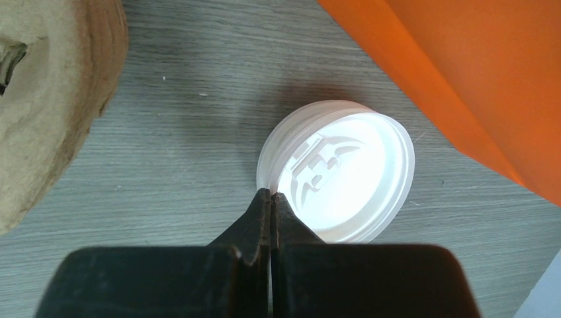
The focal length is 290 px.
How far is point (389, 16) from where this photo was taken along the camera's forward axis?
0.377 feet

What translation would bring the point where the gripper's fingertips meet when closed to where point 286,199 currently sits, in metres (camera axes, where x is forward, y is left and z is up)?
(-0.022, -0.007, 0.002)

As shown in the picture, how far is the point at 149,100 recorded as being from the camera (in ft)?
0.502

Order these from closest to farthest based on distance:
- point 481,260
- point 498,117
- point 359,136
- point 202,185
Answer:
point 498,117
point 359,136
point 202,185
point 481,260

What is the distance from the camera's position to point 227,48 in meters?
0.152

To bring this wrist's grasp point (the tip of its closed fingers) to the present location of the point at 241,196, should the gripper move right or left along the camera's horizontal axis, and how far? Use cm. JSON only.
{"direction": "left", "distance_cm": 2.1}

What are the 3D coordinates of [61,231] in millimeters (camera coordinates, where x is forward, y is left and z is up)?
(173, 132, -42)

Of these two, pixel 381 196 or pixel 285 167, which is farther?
pixel 381 196

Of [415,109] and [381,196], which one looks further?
[415,109]

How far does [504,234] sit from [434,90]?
0.798 feet

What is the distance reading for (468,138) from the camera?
176 mm

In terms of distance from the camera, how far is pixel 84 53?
70 mm

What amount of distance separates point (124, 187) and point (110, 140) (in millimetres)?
30

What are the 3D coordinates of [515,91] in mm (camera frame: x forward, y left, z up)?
(98, -83, 25)

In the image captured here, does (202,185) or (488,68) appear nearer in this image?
(488,68)

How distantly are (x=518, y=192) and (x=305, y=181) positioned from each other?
24.5 centimetres

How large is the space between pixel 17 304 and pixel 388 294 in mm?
253

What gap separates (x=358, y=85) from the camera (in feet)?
0.591

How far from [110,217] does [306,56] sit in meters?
0.154

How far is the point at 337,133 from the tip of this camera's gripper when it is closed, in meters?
0.048

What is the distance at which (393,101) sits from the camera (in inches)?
7.56

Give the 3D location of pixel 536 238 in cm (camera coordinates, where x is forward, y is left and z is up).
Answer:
(31.5, -28.9, -8.5)

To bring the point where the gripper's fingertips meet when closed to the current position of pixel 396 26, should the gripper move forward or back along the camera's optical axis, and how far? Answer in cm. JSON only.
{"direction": "back", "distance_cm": 3.1}

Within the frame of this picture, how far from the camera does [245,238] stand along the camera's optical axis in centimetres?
8.5

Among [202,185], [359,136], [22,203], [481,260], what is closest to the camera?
[22,203]

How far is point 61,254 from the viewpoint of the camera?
0.179m

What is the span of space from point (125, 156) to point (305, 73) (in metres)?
0.115
